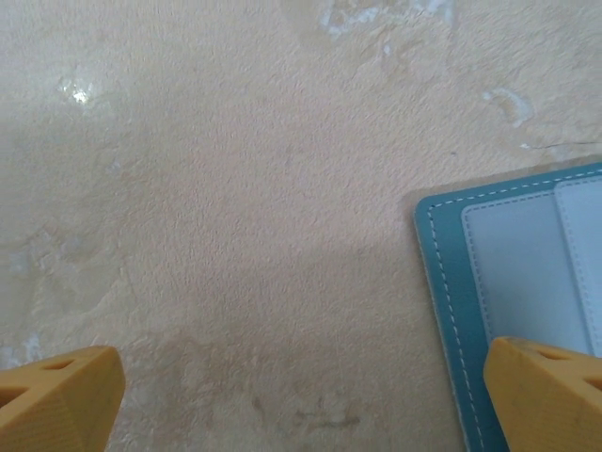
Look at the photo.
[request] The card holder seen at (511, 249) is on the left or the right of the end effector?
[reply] right
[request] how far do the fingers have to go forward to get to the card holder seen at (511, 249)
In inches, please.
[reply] 0.7
